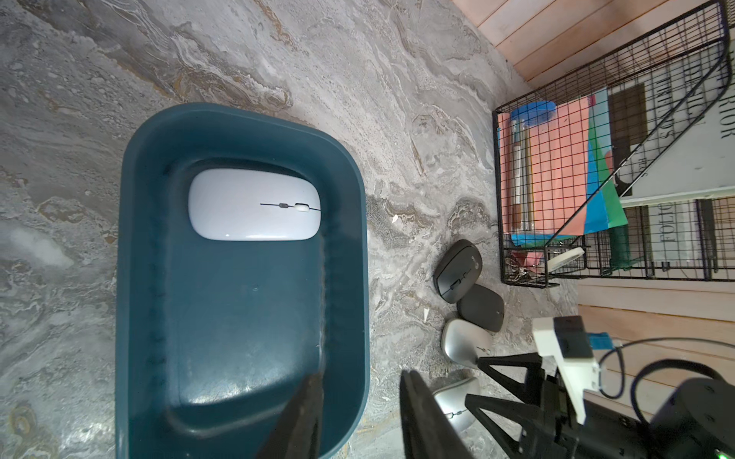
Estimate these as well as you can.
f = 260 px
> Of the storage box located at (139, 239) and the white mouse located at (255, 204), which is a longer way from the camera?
It would be the white mouse.
